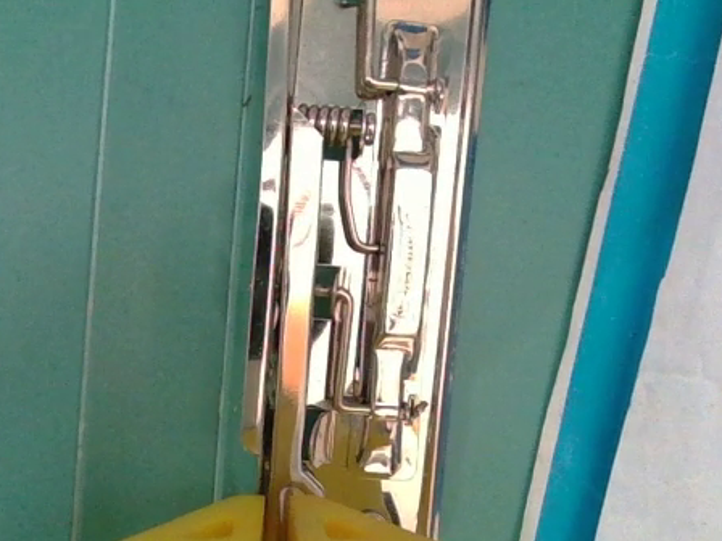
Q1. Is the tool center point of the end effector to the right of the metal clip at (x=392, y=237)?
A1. No.

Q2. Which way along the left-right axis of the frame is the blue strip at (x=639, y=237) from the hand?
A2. Right.

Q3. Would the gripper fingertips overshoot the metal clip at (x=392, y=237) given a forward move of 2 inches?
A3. Yes.

